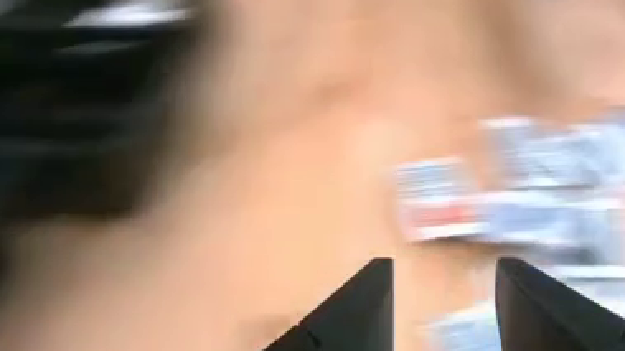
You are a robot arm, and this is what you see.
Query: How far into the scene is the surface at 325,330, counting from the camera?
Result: 7.3 cm.
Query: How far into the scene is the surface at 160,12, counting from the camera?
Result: 39.9 cm.
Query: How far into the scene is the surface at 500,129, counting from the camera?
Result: 30.7 cm.
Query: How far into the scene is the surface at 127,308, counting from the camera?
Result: 23.4 cm.
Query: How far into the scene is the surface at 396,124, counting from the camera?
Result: 32.1 cm.
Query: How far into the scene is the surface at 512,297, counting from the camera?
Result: 8.9 cm.
